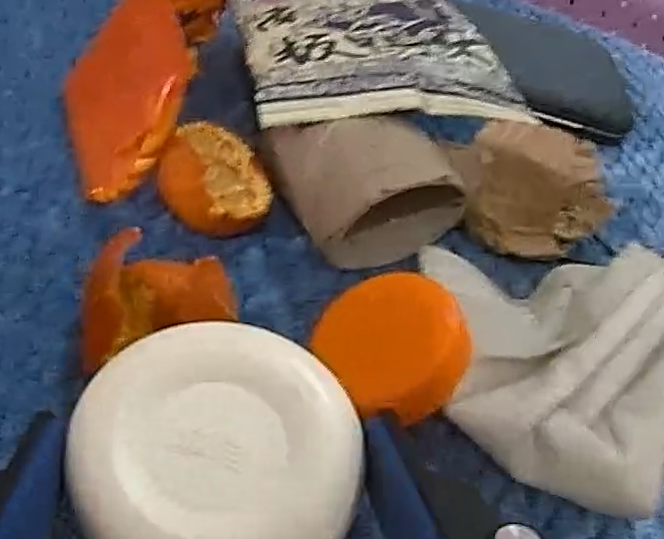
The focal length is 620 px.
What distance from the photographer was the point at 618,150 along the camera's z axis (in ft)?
0.88

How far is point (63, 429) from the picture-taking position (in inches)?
4.31

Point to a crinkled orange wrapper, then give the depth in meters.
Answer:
[131, 102], 0.187 meters

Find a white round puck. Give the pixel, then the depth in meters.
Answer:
(215, 467), 0.109 meters

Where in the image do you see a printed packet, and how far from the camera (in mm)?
(363, 53), 197 mm

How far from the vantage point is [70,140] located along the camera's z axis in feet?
0.69

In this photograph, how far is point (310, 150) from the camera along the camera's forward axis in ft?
0.59

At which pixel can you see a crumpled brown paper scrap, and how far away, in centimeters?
[533, 189], 18.3 centimeters

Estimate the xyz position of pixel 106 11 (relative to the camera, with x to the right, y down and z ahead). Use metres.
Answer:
(-0.112, -0.135, 0.283)

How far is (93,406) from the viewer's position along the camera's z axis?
111 millimetres

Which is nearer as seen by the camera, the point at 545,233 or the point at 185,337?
the point at 185,337

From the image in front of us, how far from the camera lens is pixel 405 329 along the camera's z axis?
14.4 cm

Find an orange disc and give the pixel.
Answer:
(395, 348)

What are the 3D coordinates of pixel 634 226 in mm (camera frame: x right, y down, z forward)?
(124, -17, 227)

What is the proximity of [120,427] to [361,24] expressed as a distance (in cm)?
17.0

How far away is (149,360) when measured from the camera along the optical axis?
11.9 cm

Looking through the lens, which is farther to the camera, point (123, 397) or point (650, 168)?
point (650, 168)

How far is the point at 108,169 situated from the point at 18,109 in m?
0.07

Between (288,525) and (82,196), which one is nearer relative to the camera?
(288,525)

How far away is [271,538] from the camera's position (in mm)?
103

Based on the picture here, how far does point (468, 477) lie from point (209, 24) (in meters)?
0.21

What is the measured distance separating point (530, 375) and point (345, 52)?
0.12 meters

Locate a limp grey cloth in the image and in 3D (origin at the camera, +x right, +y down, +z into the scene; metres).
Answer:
[569, 391], at (0.058, 0.029, 0.138)
